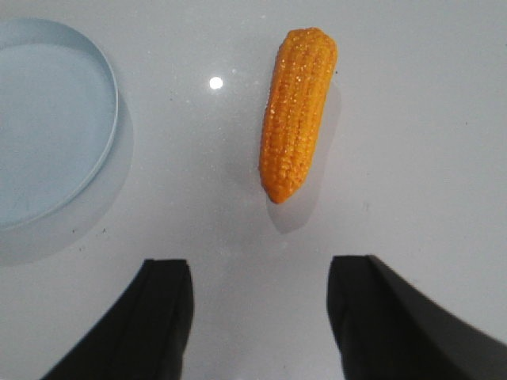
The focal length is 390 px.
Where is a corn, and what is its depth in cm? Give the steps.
Position in the image: (306, 57)
Opposite edges: (271, 199), (314, 28)
Size in the image = sqrt((314 - 271)^2 + (199 - 28)^2) = 176 px
Real size: about 13.4 cm
Depth = focal length * real size / size in the image = 390 * 13.4 / 176 = 29.7 cm
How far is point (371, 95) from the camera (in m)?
0.323
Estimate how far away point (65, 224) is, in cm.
30.1
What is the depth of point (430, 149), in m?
0.306
